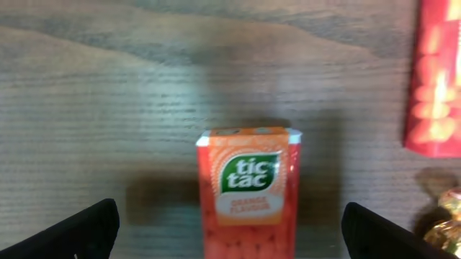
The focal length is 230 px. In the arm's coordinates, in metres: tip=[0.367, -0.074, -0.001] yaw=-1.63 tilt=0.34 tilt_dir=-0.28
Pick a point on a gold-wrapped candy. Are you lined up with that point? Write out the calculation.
Gold-wrapped candy: at (446, 223)
Going straight down, the gripper lands at: (226, 216)
Offset right in the picture ≈ 0.093 m
Offset up in the picture ≈ -0.002 m
Picture right, in the arm's axes = (cos(yaw), sin(yaw)) = (cos(-1.63), sin(-1.63)) = (-0.059, -0.998)
Picture up, in the arm's axes = (-sin(yaw), cos(yaw)) = (0.998, -0.059)
Move = offset right × picture right + offset up × picture up = 0.093 × (-0.059, -0.998) + (-0.002) × (0.998, -0.059) = (-0.007, -0.093) m
Goal = tip + move = (0.367, -0.074) + (-0.007, -0.093) = (0.360, -0.167) m
Length of the move = √((-0.007)² + (-0.093)²) = 0.093 m
Lined up (within 0.02 m)? 0.093 ≥ 0.02, so no
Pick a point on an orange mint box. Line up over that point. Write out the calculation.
Orange mint box: at (248, 188)
Going straight down, the gripper lands at: (226, 216)
Offset right in the picture ≈ 0.009 m
Offset up in the picture ≈ 0.016 m
Picture right, in the arm's axes = (cos(yaw), sin(yaw)) = (cos(-1.63), sin(-1.63)) = (-0.059, -0.998)
Picture up, in the arm's axes = (-sin(yaw), cos(yaw)) = (0.998, -0.059)
Move = offset right × picture right + offset up × picture up = 0.009 × (-0.059, -0.998) + 0.016 × (0.998, -0.059) = (0.015, -0.010) m
Goal = tip + move = (0.367, -0.074) + (0.015, -0.010) = (0.382, -0.084) m
Length of the move = √(0.015² + (-0.010)²) = 0.018 m
Lined up before the move (within 0.02 m)? 0.018 < 0.02, so yes
